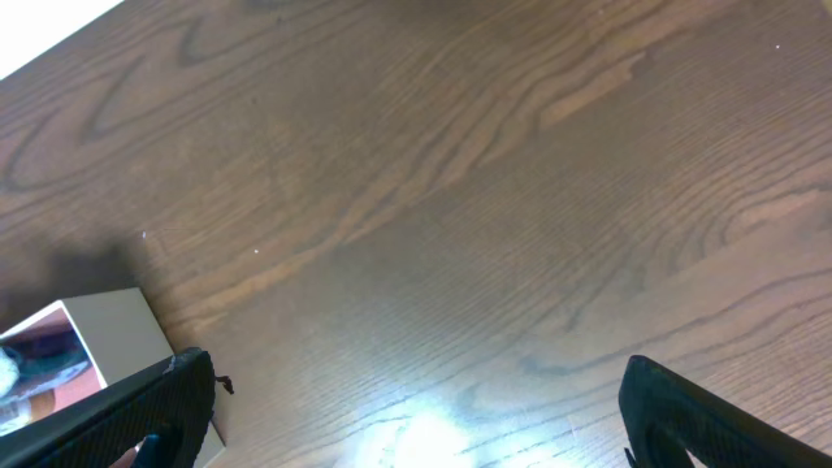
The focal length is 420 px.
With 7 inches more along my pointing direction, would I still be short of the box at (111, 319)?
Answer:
yes
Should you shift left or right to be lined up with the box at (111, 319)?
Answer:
left
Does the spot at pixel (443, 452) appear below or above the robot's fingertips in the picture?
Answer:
below
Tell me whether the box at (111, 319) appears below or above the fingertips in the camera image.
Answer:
above
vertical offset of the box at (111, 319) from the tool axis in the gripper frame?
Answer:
down 6.3 inches
